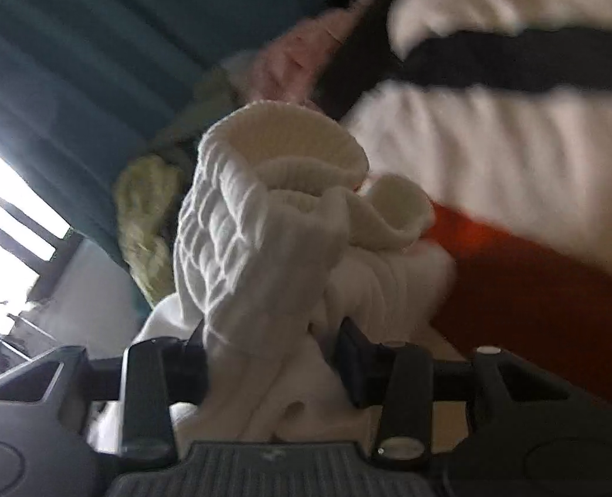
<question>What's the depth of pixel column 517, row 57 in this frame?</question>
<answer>approximately 32.9 centimeters</answer>
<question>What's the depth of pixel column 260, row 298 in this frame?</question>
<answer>approximately 10.5 centimeters</answer>
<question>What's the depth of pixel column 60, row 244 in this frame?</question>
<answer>approximately 157.6 centimeters</answer>
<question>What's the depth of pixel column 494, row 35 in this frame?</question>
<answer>approximately 36.1 centimeters</answer>
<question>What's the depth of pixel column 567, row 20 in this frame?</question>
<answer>approximately 29.2 centimeters</answer>
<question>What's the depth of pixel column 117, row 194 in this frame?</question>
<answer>approximately 137.7 centimeters</answer>
